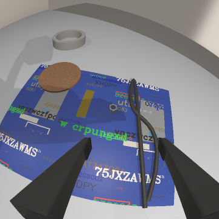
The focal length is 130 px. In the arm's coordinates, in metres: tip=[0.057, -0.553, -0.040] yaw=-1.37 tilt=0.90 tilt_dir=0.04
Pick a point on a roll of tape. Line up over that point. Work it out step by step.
Roll of tape: at (69, 44)
Where the gripper would land if lowered vertically: (117, 155)
Gap right in the picture ~ -0.142 m
Gap up in the picture ~ 0.252 m
Picture right, in the arm's axes = (cos(yaw), sin(yaw)) = (cos(-1.37), sin(-1.37)) = (0.199, -0.980)
Picture up, in the arm's axes = (-sin(yaw), cos(yaw)) = (0.980, 0.199)
Move = gap right * picture right + gap up * picture up = -0.142 * (0.199, -0.980) + 0.252 * (0.980, 0.199) = (0.219, 0.189) m
New position = tip + move = (0.057, -0.553) + (0.219, 0.189) = (0.276, -0.364) m
Distance to move = sqrt(0.219**2 + 0.189**2) = 0.289 m
Lined up before moving (within 0.02 m)? 0.289 >= 0.02, so no
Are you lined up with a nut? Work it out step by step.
Nut: at (112, 106)
Where the gripper would land if lowered vertically: (117, 155)
Gap right in the picture ~ -0.012 m
Gap up in the picture ~ 0.083 m
Picture right, in the arm's axes = (cos(yaw), sin(yaw)) = (cos(-1.37), sin(-1.37)) = (0.199, -0.980)
Picture up, in the arm's axes = (-sin(yaw), cos(yaw)) = (0.980, 0.199)
Move = gap right * picture right + gap up * picture up = -0.012 * (0.199, -0.980) + 0.083 * (0.980, 0.199) = (0.079, 0.028) m
New position = tip + move = (0.057, -0.553) + (0.079, 0.028) = (0.136, -0.525) m
Distance to move = sqrt(0.079**2 + 0.028**2) = 0.084 m
Lined up (within 0.02 m)? 0.084 >= 0.02, so no
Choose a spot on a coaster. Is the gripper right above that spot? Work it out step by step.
Coaster: at (59, 77)
Where the gripper would land if lowered vertically: (117, 155)
Gap right in the picture ~ -0.123 m
Gap up in the picture ~ 0.137 m
Picture right, in the arm's axes = (cos(yaw), sin(yaw)) = (cos(-1.37), sin(-1.37)) = (0.199, -0.980)
Picture up, in the arm's axes = (-sin(yaw), cos(yaw)) = (0.980, 0.199)
Move = gap right * picture right + gap up * picture up = -0.123 * (0.199, -0.980) + 0.137 * (0.980, 0.199) = (0.110, 0.148) m
New position = tip + move = (0.057, -0.553) + (0.110, 0.148) = (0.167, -0.405) m
Distance to move = sqrt(0.110**2 + 0.148**2) = 0.184 m
Lined up (within 0.02 m)? 0.184 >= 0.02, so no
